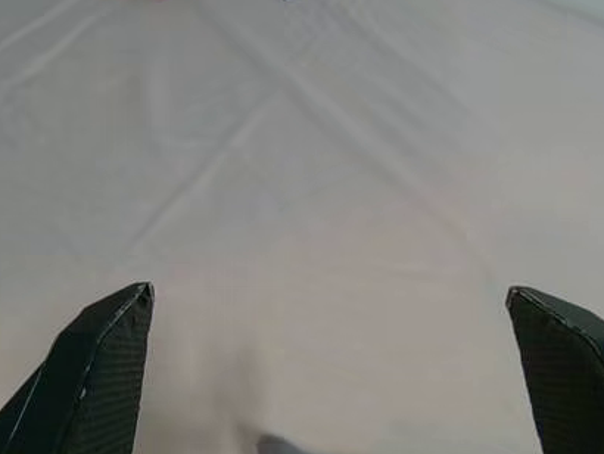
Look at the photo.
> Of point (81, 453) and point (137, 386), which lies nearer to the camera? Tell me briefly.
Between point (81, 453) and point (137, 386), the lens is nearest to point (81, 453).
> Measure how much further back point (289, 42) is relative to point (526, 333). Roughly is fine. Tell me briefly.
From the camera, point (289, 42) is more distant than point (526, 333) by 554 millimeters.
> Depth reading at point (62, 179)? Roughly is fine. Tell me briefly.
Point (62, 179) sits 520 millimeters from the camera.
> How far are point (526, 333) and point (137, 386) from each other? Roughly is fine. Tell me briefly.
The distance from point (526, 333) to point (137, 386) is 69 millimeters.
